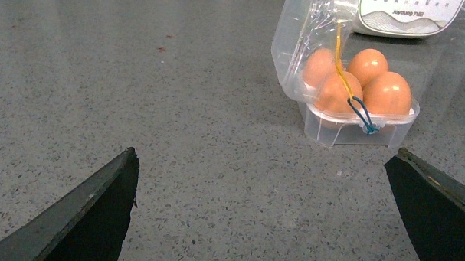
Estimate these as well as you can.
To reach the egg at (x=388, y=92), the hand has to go right.
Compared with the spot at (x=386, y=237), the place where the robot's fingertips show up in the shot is higher.
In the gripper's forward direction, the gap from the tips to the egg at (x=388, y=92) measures 14 cm.
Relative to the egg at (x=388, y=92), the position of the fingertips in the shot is lower.
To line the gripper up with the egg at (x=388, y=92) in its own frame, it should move 12 cm right and 5 cm down.
